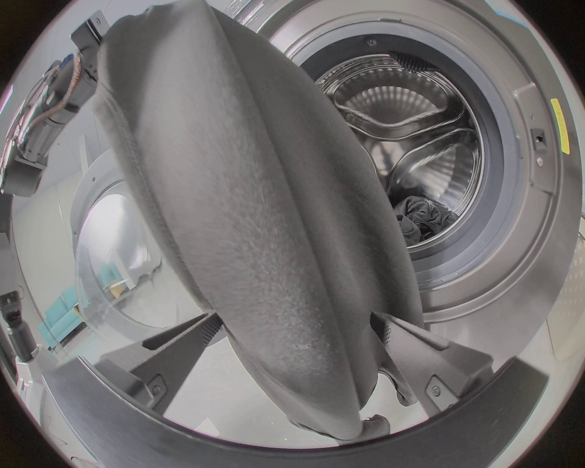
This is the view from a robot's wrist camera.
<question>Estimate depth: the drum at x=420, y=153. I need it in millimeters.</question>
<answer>289mm.</answer>
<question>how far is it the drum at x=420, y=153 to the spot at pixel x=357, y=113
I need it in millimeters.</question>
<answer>188mm.</answer>
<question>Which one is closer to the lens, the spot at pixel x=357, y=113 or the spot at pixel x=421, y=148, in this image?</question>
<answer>The spot at pixel x=421, y=148.</answer>
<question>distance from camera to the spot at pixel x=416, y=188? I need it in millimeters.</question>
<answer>335mm.</answer>
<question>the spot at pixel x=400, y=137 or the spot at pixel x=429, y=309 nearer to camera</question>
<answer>The spot at pixel x=429, y=309.</answer>
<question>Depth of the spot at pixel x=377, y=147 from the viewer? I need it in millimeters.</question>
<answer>338mm.</answer>
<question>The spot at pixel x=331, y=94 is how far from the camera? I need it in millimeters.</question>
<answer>330mm.</answer>
